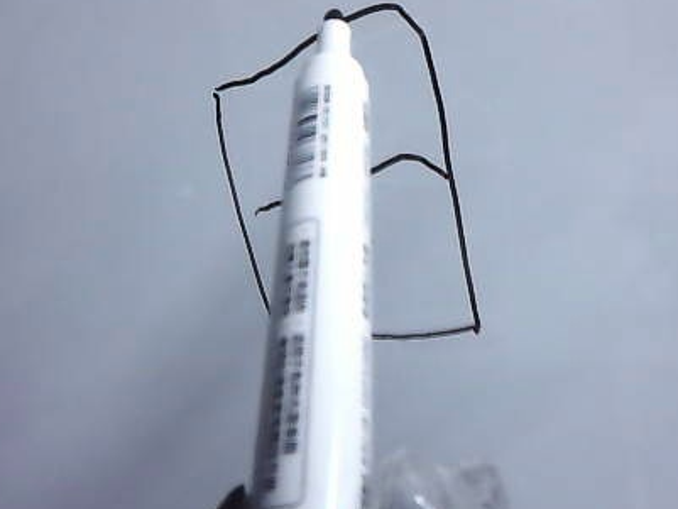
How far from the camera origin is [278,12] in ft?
0.949

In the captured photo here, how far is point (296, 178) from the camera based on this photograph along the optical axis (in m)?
0.125

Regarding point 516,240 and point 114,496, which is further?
point 114,496

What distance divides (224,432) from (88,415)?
0.239 feet

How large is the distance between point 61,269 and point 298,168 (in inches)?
10.78

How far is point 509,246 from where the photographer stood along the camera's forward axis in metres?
0.307

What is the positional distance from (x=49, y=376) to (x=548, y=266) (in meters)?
0.255

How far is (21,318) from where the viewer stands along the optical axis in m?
0.390

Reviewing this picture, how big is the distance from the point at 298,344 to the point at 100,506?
37.4cm

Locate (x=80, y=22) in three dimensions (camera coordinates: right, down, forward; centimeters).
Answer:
(-10.3, -9.3, 31.1)

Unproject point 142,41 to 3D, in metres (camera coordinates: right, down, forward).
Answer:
(-0.078, -0.085, 0.309)

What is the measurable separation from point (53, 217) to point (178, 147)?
7.4cm

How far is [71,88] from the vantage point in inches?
12.82

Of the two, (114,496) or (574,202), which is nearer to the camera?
(574,202)

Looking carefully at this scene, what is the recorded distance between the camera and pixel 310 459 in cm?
9.3

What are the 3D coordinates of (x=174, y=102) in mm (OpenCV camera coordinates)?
(-67, -63, 317)

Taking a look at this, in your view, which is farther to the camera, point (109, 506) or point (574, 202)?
point (109, 506)

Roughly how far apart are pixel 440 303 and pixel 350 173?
8.25 inches

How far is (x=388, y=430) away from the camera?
1.201 feet

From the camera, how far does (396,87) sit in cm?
29.1

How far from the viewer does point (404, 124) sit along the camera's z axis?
0.297 metres
